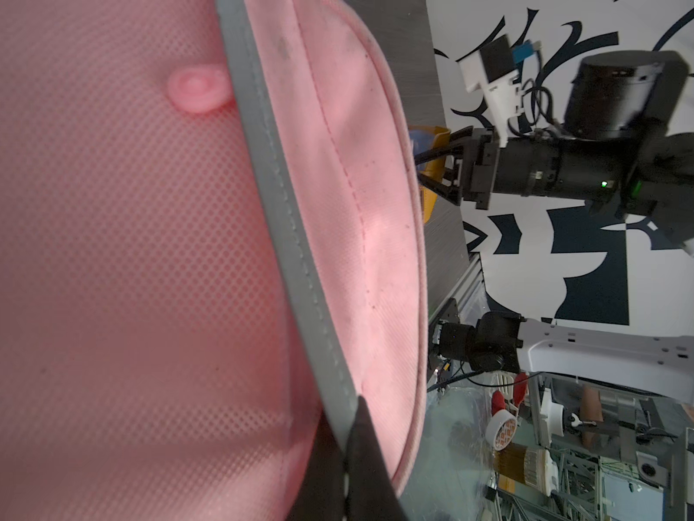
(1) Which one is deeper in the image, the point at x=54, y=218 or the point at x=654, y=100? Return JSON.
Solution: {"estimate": "point at x=654, y=100"}
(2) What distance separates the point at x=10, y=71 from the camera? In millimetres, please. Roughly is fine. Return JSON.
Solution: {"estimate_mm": 58}
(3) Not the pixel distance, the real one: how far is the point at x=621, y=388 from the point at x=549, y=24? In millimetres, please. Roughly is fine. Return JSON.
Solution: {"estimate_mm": 595}
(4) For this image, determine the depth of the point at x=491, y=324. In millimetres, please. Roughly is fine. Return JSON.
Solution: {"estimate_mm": 479}
